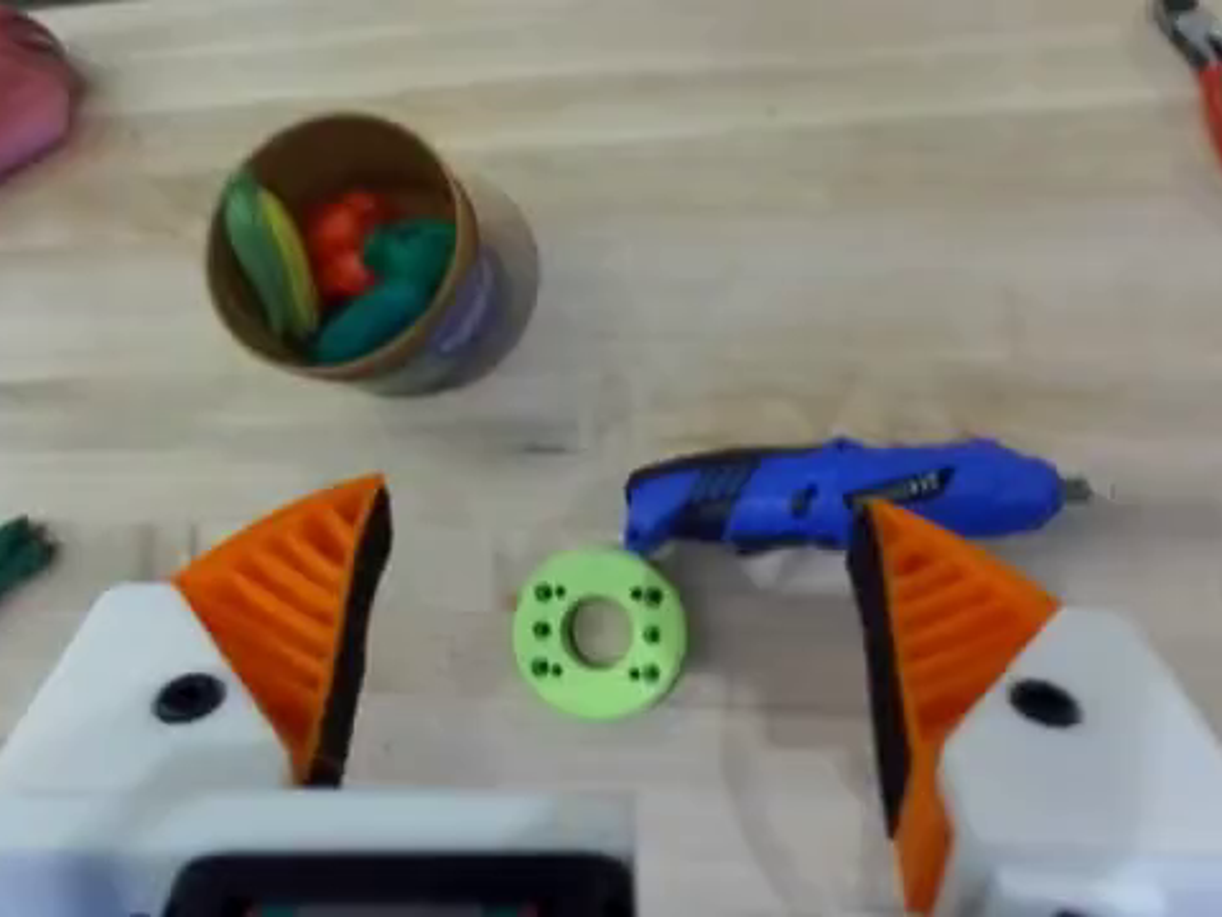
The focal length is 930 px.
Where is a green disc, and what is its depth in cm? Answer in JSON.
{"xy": [591, 574], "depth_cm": 47.6}
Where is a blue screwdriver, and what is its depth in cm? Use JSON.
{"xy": [757, 500], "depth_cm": 44.7}
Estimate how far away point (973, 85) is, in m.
0.501
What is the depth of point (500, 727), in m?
0.494
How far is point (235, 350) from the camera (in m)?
0.571
